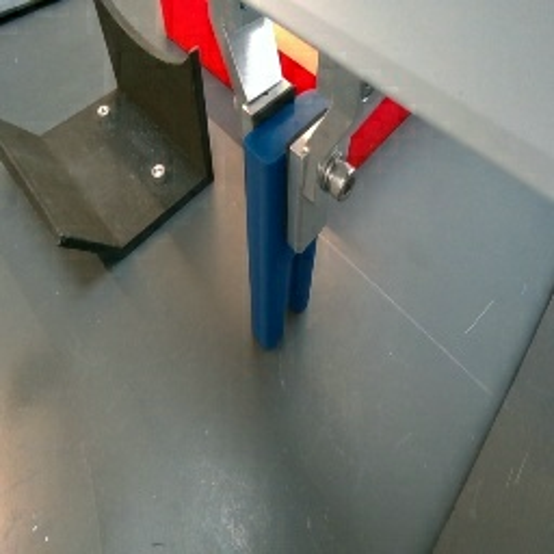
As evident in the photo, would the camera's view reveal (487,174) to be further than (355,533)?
Yes

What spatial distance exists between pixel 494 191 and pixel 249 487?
0.24 meters

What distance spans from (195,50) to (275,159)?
0.11 m

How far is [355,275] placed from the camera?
0.22 m

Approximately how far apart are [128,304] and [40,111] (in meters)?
0.18

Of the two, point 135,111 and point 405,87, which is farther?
point 135,111

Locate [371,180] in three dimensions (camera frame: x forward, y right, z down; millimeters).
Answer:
(255, 76, -55)

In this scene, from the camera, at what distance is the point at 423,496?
162 millimetres

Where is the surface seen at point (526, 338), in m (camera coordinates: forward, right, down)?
(0.199, 0.153, 0.028)

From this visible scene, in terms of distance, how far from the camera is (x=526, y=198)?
0.25 metres

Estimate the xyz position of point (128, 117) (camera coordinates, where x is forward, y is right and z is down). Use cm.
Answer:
(27.1, -11.5, -9.7)

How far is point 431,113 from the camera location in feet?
0.22

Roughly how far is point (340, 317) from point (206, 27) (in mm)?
222

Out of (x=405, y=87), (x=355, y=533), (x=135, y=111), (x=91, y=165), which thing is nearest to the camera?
(x=405, y=87)

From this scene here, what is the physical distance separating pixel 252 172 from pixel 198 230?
0.366 ft

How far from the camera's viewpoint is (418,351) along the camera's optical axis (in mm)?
195

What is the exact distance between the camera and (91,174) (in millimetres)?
243

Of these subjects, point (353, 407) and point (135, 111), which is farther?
point (135, 111)

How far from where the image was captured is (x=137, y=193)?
0.24 m

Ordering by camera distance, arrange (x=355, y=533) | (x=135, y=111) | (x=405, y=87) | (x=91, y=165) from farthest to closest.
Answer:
(x=135, y=111) → (x=91, y=165) → (x=355, y=533) → (x=405, y=87)

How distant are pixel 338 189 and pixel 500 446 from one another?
4.99 inches

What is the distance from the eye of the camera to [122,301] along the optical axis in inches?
8.10

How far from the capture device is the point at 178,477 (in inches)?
6.44
